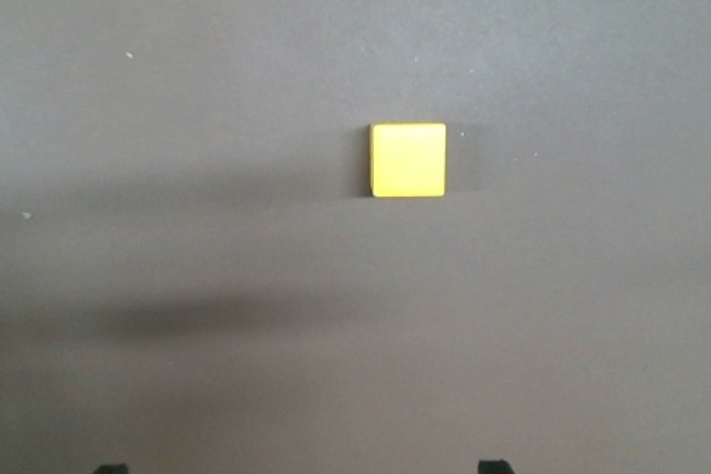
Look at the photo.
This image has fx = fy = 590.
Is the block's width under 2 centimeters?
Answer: no
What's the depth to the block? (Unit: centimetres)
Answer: 40.9
